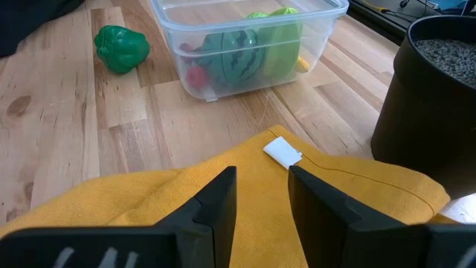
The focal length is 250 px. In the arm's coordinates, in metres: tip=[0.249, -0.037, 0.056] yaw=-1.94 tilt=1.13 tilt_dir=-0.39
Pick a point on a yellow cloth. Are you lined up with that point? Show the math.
Yellow cloth: at (245, 201)
Spot straight below the gripper: (253, 235)
Offset right in the image ≈ -0.005 m
Offset up in the image ≈ 0.022 m
Image right, in the arm's axes = (cos(yaw), sin(yaw)) = (cos(-1.94), sin(-1.94)) = (-0.361, -0.933)
Image up, in the arm's axes = (-sin(yaw), cos(yaw)) = (0.933, -0.361)
Move = offset right × image right + offset up × image up = -0.005 × (-0.361, -0.933) + 0.022 × (0.933, -0.361) = (0.022, -0.003) m
New position = tip + move = (0.249, -0.037) + (0.022, -0.003) = (0.271, -0.040) m
Length of the move = √(0.022² + (-0.003)²) = 0.022 m
Lined up (within 0.02 m)? 0.022 ≥ 0.02, so no
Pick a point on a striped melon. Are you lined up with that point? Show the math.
Striped melon: at (234, 66)
Spot straight below the gripper: (253, 235)
Offset right in the image ≈ -0.016 m
Offset up in the image ≈ 0.139 m
Image right, in the arm's axes = (cos(yaw), sin(yaw)) = (cos(-1.94), sin(-1.94)) = (-0.361, -0.933)
Image up, in the arm's axes = (-sin(yaw), cos(yaw)) = (0.933, -0.361)
Move = offset right × image right + offset up × image up = -0.016 × (-0.361, -0.933) + 0.139 × (0.933, -0.361) = (0.135, -0.035) m
New position = tip + move = (0.249, -0.037) + (0.135, -0.035) = (0.384, -0.072) m
Length of the move = √(0.135² + (-0.035)²) = 0.139 m
Lined up (within 0.02 m)? 0.139 ≥ 0.02, so no
